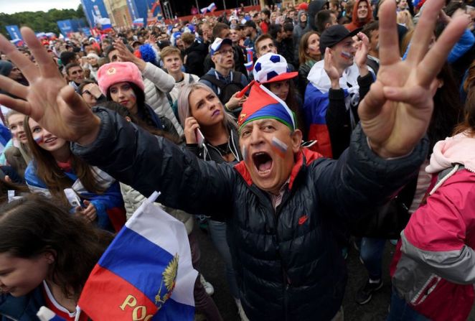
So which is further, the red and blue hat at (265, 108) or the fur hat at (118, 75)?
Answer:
the fur hat
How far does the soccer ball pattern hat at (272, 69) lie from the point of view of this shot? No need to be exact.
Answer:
7 feet
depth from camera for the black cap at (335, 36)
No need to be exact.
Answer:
7 feet
